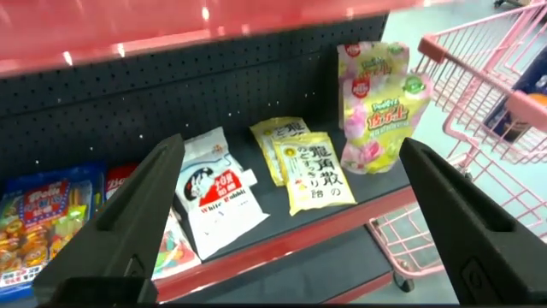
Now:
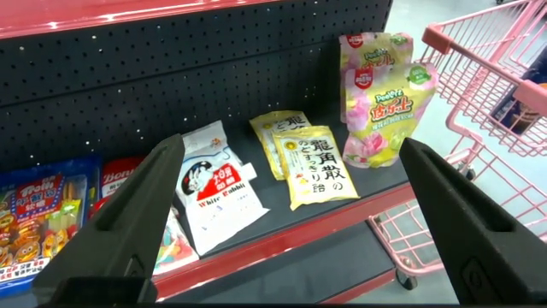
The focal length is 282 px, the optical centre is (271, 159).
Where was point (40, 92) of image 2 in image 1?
[48, 102]
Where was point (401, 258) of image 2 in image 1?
[398, 261]
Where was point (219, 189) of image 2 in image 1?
[220, 195]
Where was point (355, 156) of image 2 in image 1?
[353, 163]
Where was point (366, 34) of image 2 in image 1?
[363, 44]
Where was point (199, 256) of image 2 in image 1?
[201, 260]
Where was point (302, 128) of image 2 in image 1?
[302, 135]
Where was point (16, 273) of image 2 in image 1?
[25, 277]
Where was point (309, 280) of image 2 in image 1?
[308, 282]
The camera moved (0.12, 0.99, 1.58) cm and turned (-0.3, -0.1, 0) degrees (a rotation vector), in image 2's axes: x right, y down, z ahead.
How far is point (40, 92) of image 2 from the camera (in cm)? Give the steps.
Same point in image 1: (48, 102)
Lens distortion: small
Without the rotation = (48, 102) rotated by (0.3, 0.1, 0) degrees = (49, 101)
Disparity in x = 49 - 40 = 9 px, too small to triangulate
Depth by eye ≈ 45.6 cm
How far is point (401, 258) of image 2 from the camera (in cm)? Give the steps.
Same point in image 1: (398, 261)
Lens distortion: small
Without the rotation = (398, 261) rotated by (0.3, 0.1, 0) degrees = (398, 259)
Disparity in x = 398 - 401 = -3 px, too small to triangulate
Depth by eye ≈ 84.4 cm
